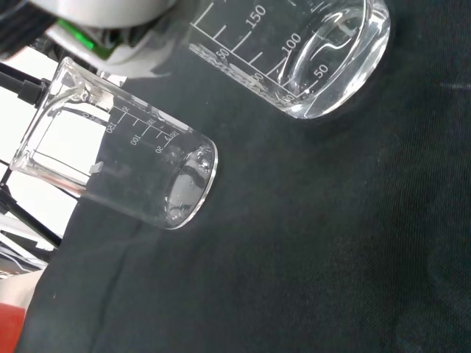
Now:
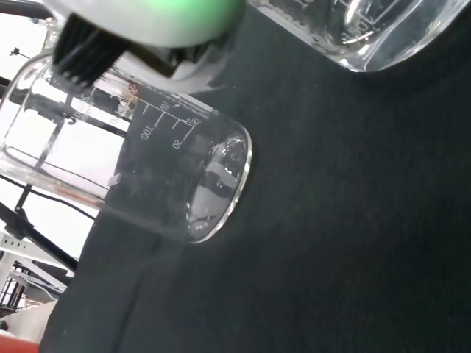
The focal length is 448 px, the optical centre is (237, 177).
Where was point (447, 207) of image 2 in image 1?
[334, 218]
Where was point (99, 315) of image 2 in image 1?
[85, 283]
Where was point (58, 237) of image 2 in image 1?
[39, 212]
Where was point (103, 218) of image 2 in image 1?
[86, 198]
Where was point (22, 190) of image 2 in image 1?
[6, 167]
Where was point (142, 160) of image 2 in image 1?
[131, 164]
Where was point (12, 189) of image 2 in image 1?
out of view
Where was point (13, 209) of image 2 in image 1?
out of view
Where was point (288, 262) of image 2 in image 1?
[238, 247]
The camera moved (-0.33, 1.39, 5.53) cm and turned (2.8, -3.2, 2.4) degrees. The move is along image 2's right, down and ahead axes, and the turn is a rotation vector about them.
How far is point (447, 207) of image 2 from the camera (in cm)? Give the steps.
Match in image 1: (334, 218)
Lens distortion: small
Corrected for the turn = (334, 218) rotated by (-2.8, 3.2, -2.4) degrees = (363, 236)
Disparity in x = 363 - 447 = -84 px
Pixels from centre = 363 - 237 = 126 px
Depth = (focal length * move right - pixels from centre * move ahead) / disparity = (448 * (-0.33) - 126 * 5.53) / (-84) = (-147.84 - 696.78) / (-84) = -844.62 / (-84) = 10.1 cm
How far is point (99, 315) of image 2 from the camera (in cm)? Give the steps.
Match in image 1: (85, 283)
Lens distortion: small
Corrected for the turn = (85, 283) rotated by (-2.8, 3.2, -2.4) degrees = (116, 310)
Disparity in x = 116 - 99 = 17 px
Pixels from centre = 116 - 237 = -121 px
Depth = (focal length * move right - pixels from centre * move ahead) / disparity = (448 * (-0.33) - (-121) * 5.53) / 17 = (-147.84 - (-669.13)) / 17 = 521.29 / 17 = 30.7 cm
